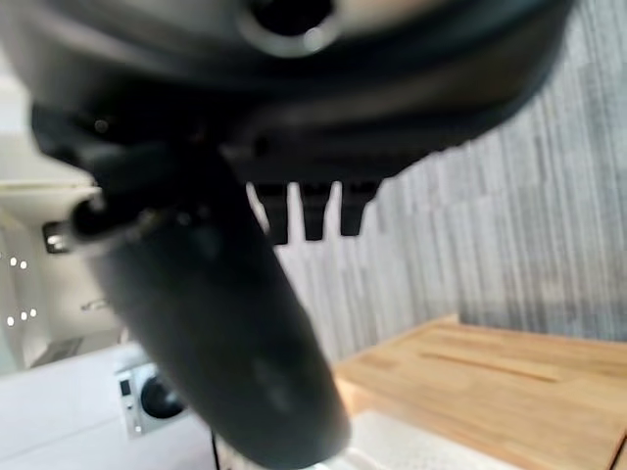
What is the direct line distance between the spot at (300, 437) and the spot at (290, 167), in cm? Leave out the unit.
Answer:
7.5
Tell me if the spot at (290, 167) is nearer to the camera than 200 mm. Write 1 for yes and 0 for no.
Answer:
1
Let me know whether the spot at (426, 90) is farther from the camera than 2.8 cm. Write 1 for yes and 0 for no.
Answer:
1
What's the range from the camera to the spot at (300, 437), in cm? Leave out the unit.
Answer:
7.9
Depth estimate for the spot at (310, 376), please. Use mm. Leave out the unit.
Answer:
77
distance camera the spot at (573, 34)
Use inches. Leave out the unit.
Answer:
20.6
